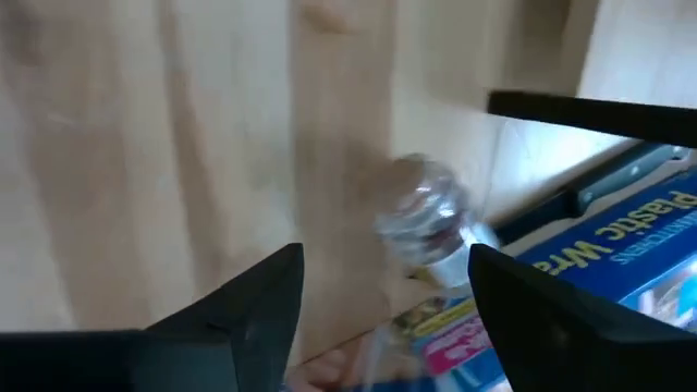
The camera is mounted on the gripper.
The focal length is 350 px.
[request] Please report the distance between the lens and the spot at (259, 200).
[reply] 14.5 centimetres
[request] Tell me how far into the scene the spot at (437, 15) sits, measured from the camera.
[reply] 14.9 centimetres
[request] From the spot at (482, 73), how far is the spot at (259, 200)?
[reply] 11.9 centimetres
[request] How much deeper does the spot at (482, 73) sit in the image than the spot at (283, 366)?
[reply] 7.9 centimetres
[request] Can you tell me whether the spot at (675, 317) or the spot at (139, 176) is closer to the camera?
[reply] the spot at (139, 176)
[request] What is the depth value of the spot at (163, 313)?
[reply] 14.5 centimetres
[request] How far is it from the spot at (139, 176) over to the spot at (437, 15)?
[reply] 13.4 centimetres
